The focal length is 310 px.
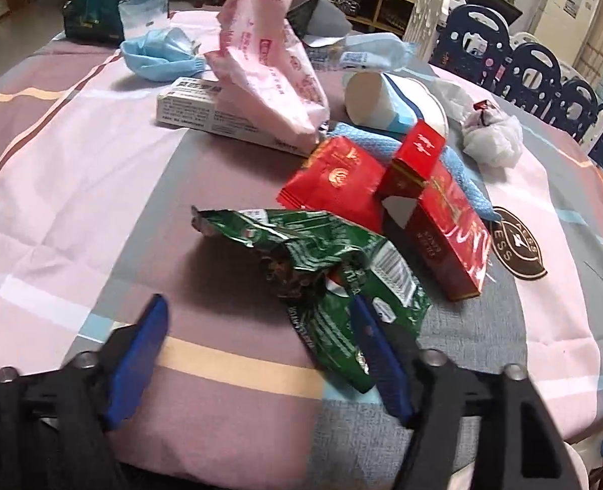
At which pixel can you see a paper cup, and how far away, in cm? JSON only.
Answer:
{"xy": [392, 103], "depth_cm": 23.2}

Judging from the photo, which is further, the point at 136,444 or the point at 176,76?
the point at 176,76

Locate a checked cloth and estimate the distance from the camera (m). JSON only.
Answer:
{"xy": [75, 172], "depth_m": 0.171}

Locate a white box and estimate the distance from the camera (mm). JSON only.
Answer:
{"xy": [195, 107], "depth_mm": 206}

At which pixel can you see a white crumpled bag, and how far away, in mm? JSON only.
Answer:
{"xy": [491, 132], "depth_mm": 246}

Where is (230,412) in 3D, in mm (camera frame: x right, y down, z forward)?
(-30, 78, 124)

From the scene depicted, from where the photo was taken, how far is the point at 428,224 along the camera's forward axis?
0.523ft

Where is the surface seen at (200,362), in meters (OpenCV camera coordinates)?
(-0.046, 0.056, 0.133)

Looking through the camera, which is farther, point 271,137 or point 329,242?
point 271,137

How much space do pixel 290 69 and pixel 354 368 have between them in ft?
0.609

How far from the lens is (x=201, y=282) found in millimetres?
155

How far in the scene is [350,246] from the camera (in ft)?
0.461

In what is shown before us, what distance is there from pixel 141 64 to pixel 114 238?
0.183m

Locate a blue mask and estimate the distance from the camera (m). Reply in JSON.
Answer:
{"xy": [161, 52], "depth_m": 0.227}

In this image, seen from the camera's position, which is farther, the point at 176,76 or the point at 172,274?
the point at 176,76

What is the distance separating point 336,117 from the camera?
0.865 ft

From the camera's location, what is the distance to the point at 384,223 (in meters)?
0.184

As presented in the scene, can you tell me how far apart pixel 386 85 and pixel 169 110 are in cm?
18.0

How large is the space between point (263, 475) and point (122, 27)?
44.2 centimetres

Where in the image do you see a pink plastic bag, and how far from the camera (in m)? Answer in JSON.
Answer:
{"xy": [266, 67], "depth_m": 0.182}

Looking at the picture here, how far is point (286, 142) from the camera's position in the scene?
0.632 feet

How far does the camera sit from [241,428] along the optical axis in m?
0.121

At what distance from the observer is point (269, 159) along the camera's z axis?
21.5cm
